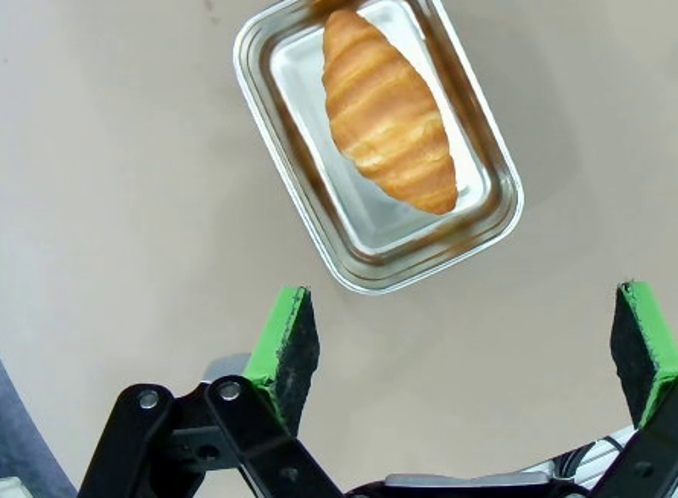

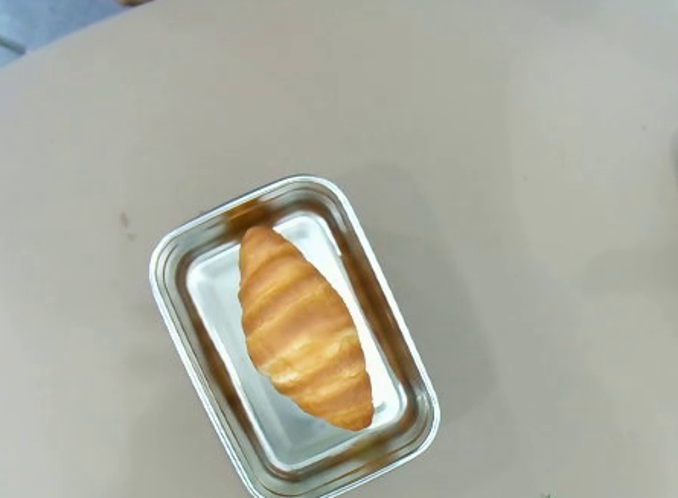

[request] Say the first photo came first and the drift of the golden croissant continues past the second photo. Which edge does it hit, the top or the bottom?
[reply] The bottom
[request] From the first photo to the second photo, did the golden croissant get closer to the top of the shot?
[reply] No
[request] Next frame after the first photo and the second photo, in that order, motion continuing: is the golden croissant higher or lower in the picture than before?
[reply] Lower
